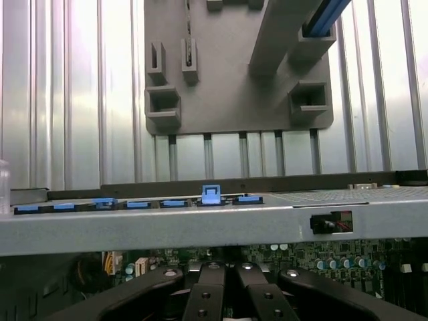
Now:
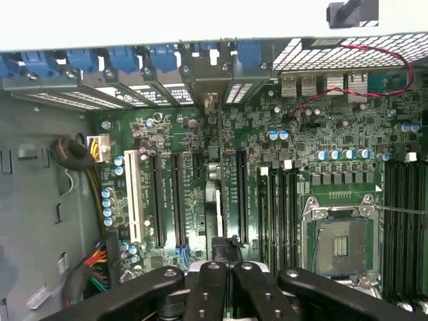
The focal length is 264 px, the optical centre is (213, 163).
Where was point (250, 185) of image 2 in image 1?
hidden
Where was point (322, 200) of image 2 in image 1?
hidden
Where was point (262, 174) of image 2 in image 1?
hidden
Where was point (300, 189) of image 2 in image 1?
hidden
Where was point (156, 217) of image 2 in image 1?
out of view
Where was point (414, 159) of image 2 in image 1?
[410, 271]
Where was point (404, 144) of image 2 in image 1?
[398, 252]
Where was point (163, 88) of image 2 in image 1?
hidden
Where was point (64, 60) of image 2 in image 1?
hidden
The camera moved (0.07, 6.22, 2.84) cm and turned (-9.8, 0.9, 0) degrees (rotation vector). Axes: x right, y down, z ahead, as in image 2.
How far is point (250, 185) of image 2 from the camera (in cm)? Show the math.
In image 1: hidden, so can't triangulate
Depth: about 25.3 cm
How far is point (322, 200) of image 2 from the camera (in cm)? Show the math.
In image 1: hidden, so can't triangulate
Depth: about 25.5 cm
